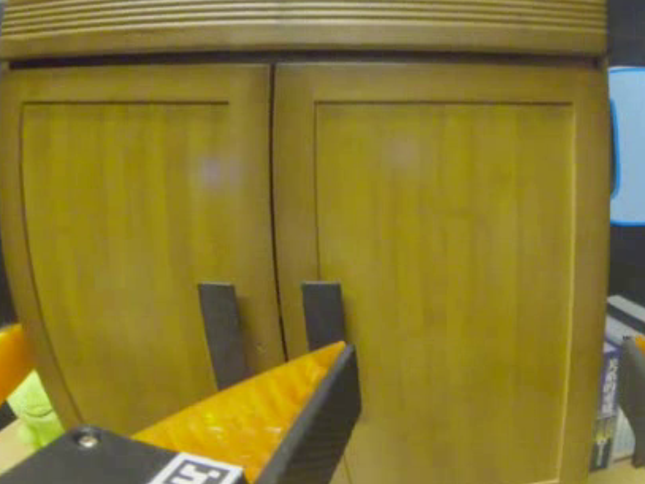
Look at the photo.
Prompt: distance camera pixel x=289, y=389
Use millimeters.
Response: About 142 mm

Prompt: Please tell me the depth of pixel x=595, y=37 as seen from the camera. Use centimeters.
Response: About 33 cm

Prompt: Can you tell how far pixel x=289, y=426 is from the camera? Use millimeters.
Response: About 122 mm

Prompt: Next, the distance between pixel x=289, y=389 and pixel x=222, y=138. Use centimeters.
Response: About 28 cm

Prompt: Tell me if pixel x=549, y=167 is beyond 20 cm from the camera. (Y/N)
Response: Y

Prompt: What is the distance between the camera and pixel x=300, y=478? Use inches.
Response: About 4 in

